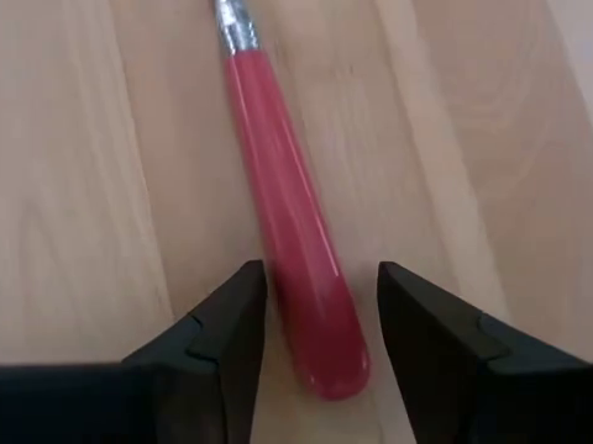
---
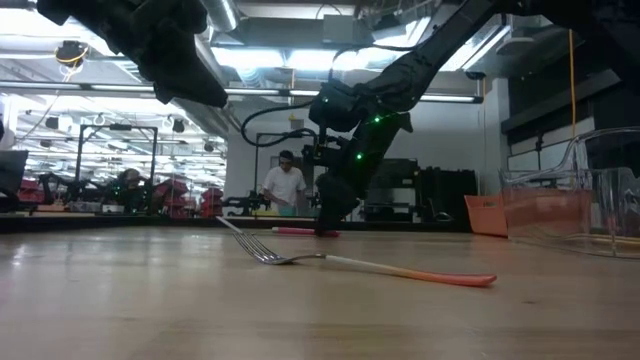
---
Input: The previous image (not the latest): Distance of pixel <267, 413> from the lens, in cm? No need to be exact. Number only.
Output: 10
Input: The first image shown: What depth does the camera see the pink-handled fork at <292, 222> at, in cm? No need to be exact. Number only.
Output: 11
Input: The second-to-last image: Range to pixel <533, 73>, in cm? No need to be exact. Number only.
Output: 13
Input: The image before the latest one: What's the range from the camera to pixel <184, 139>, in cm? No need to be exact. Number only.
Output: 11
